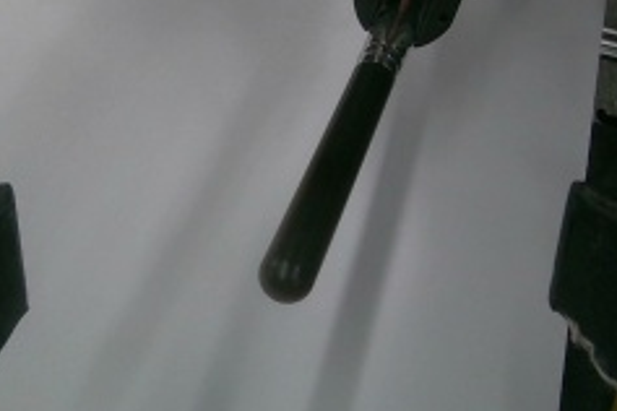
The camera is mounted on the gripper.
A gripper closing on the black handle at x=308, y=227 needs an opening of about 1.1 cm.
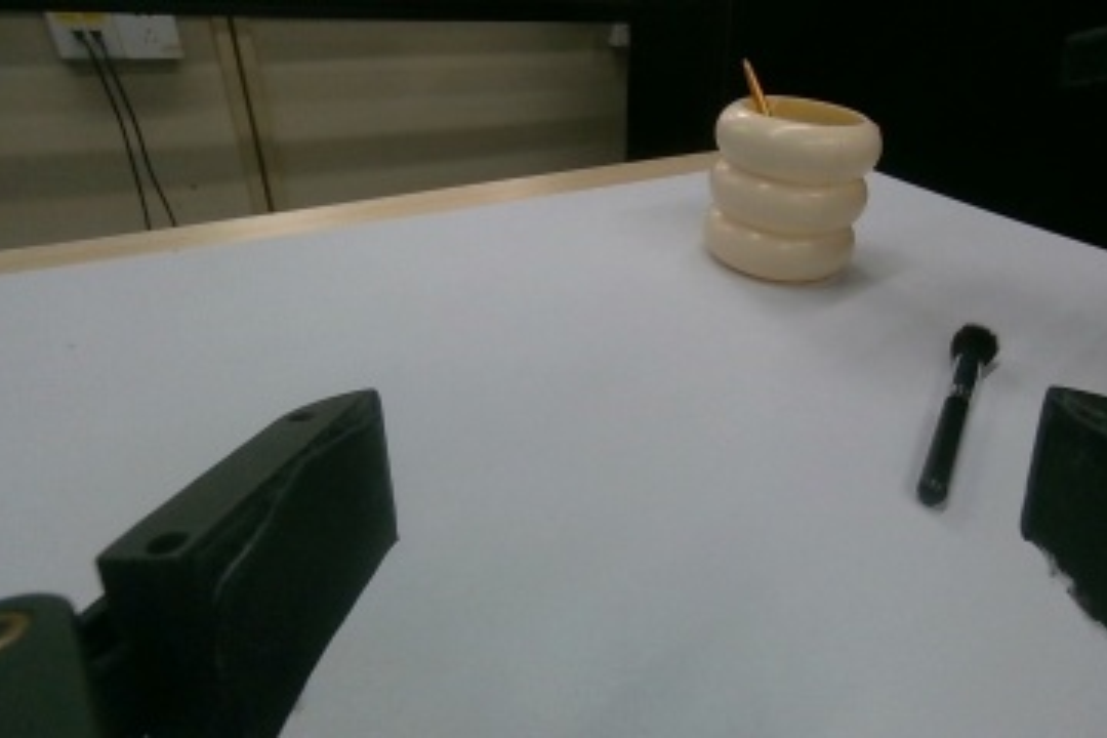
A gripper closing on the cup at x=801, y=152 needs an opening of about 9.8 cm.
